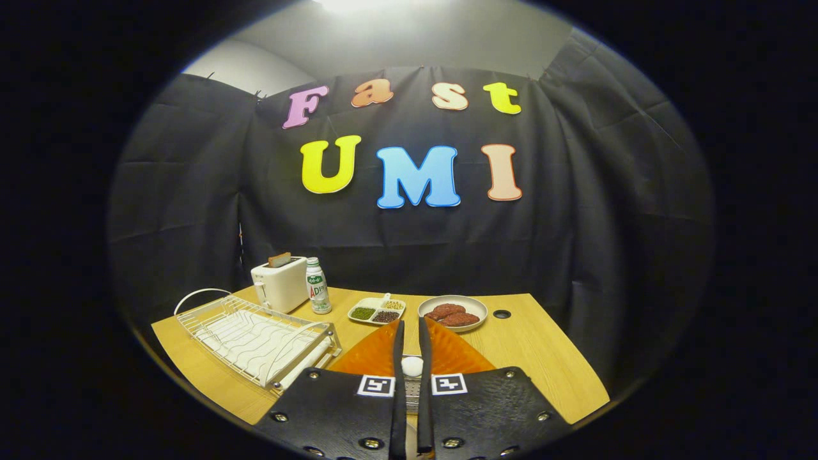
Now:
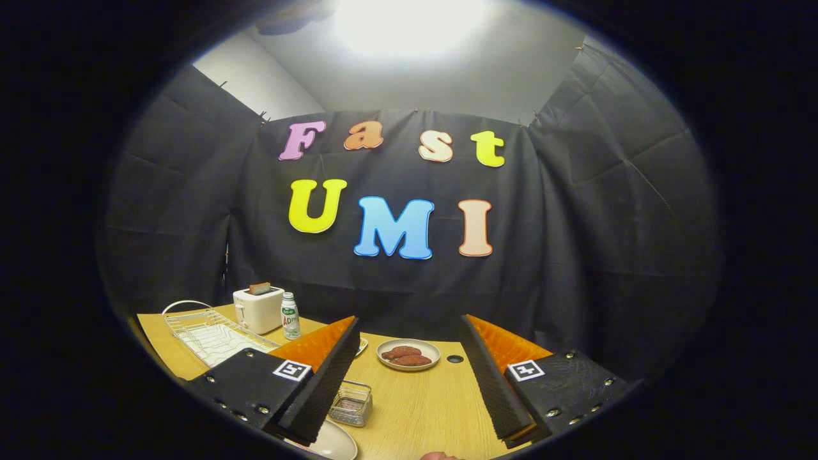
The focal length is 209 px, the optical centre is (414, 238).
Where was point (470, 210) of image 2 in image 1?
[494, 154]
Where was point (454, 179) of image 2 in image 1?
[472, 126]
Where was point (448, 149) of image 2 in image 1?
[463, 99]
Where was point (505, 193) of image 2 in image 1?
[526, 139]
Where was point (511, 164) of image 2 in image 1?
[528, 112]
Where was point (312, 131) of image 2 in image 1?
[314, 97]
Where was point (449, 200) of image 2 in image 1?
[471, 145]
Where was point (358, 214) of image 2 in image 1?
[378, 167]
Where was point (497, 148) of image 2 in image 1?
[512, 97]
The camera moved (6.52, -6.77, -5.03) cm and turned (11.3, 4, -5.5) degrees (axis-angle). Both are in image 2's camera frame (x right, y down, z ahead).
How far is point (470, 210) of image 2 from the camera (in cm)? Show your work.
In image 1: (494, 154)
Lens distortion: too large to triangulate
Depth: about 95.5 cm
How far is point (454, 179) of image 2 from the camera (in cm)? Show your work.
In image 1: (472, 126)
Lens distortion: too large to triangulate
Depth: about 97.8 cm
